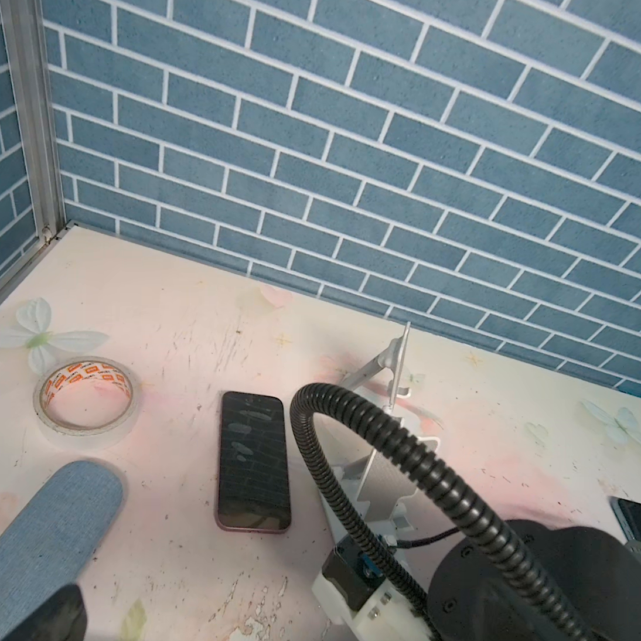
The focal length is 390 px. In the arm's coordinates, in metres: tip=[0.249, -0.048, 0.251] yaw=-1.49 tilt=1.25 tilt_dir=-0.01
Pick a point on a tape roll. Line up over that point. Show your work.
Tape roll: at (82, 368)
Where the gripper would land: below the image
Gap right in the image ≈ -0.135 m
Gap up in the image ≈ 0.261 m
Image right, in the arm's axes = (cos(yaw), sin(yaw)) = (cos(-1.49), sin(-1.49)) = (0.081, -0.997)
Image up, in the arm's axes = (-sin(yaw), cos(yaw)) = (0.997, 0.081)
Move = gap right * image right + gap up * image up = -0.135 * (0.081, -0.997) + 0.261 * (0.997, 0.081) = (0.249, 0.156) m
Goal = tip + move = (0.249, -0.048) + (0.249, 0.156) = (0.498, 0.108) m
Length of the move = sqrt(0.249^2 + 0.156^2) = 0.294 m
Already lined up (within 0.02 m)? 0.294 >= 0.02, so no
